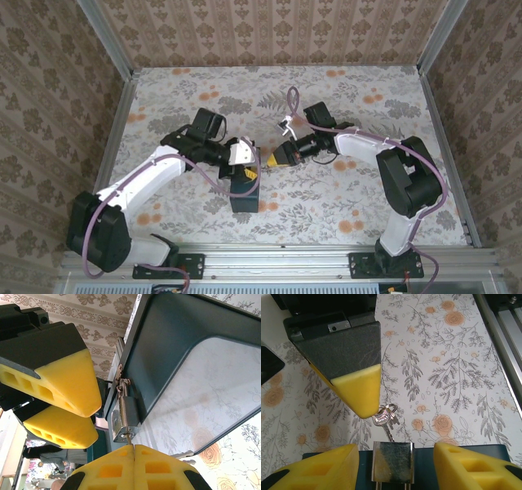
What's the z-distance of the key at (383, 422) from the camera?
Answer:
Approximately 12.5 cm.
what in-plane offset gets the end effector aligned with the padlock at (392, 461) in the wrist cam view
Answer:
0.2 cm left; 1.2 cm down.
